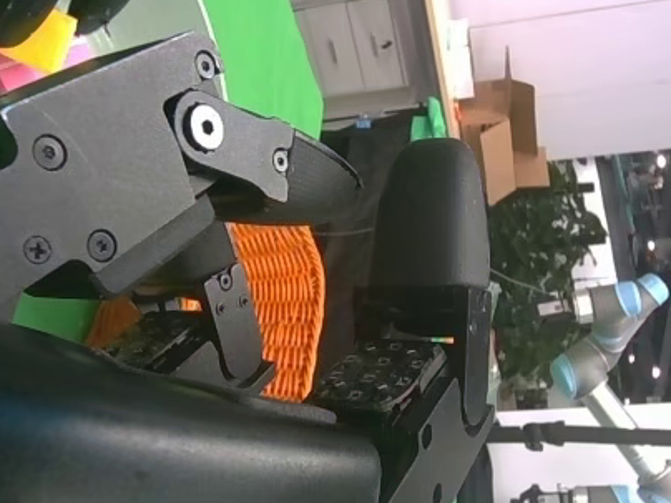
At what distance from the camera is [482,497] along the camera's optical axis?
1.32 m

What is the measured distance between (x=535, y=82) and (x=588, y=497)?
1.80 metres

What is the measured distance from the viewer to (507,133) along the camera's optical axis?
2.48 meters

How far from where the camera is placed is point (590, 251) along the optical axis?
14.773ft

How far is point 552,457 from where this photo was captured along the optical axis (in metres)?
1.97

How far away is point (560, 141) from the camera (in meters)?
2.86

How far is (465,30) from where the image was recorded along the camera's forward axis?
94.01 inches

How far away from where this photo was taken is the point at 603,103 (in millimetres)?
2720

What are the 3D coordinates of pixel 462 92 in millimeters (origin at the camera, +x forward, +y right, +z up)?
(2439, 480, 597)

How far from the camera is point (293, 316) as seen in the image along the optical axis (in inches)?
22.08

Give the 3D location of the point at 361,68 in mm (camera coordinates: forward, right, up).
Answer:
(2481, 101, 685)

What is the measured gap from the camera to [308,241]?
56.5 cm

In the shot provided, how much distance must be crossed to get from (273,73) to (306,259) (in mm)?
278

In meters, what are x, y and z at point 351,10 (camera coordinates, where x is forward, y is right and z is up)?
(2.349, 0.060, 0.851)

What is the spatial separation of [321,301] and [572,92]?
2.45 m

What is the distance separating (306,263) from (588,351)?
123.9 cm
